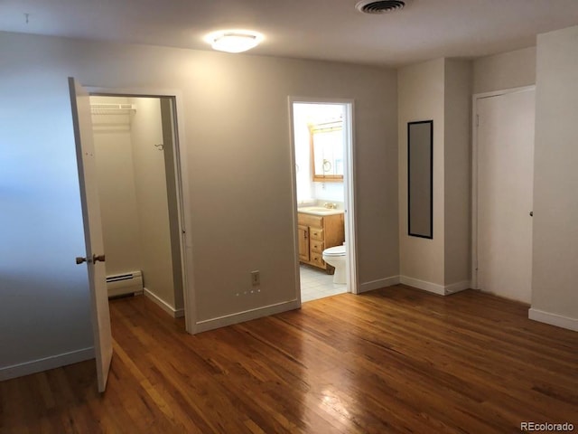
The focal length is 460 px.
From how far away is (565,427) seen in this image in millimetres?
2357

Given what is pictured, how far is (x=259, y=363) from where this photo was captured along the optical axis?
325 centimetres

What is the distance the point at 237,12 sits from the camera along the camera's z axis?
275 cm

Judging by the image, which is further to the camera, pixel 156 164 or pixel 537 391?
pixel 156 164

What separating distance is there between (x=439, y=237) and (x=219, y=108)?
248cm

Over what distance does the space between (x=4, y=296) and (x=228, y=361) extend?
1594 mm

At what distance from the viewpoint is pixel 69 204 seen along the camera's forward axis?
10.6 feet

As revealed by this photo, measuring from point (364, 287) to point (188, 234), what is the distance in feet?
6.72

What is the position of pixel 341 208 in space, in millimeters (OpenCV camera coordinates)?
(703, -114, 6086)

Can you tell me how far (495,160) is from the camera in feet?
14.6

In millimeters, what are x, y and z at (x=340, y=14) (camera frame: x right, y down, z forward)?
(327, -1269, 2875)

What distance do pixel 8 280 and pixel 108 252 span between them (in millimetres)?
1817

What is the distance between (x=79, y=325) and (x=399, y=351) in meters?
2.37

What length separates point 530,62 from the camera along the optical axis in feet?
13.3

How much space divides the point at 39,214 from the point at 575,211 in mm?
3946

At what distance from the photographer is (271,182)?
412 cm

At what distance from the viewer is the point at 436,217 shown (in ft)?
15.1

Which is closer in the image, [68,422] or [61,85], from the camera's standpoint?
[68,422]

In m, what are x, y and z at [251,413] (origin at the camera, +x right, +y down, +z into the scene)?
(-0.21, 1.12, 2.60)

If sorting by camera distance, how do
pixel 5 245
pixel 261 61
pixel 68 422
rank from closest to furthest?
pixel 68 422 < pixel 5 245 < pixel 261 61

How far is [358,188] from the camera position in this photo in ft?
15.4

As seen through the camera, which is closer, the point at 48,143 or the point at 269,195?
the point at 48,143

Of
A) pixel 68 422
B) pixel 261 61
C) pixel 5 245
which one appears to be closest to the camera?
pixel 68 422
